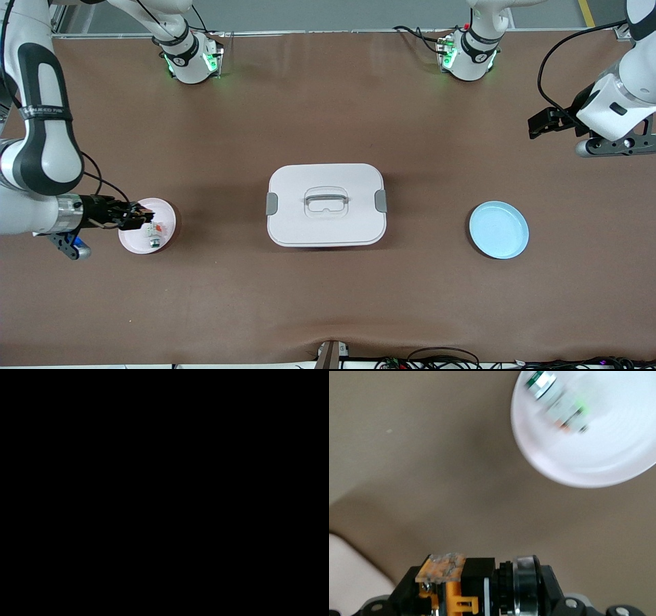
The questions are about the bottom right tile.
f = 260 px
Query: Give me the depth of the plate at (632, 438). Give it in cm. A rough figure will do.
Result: The camera is separated from the plate at (632, 438) by 30 cm.
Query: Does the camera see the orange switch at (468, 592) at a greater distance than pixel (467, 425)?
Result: No
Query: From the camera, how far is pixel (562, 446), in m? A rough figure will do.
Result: Pixel (562, 446) appears at a camera distance of 0.32 m.
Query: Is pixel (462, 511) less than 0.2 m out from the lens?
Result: No
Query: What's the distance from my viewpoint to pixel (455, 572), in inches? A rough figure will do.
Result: Pixel (455, 572) lies at roughly 6 in from the camera.
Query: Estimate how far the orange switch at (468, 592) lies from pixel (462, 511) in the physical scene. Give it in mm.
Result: Between pixel (462, 511) and the orange switch at (468, 592), the distance is 265 mm.
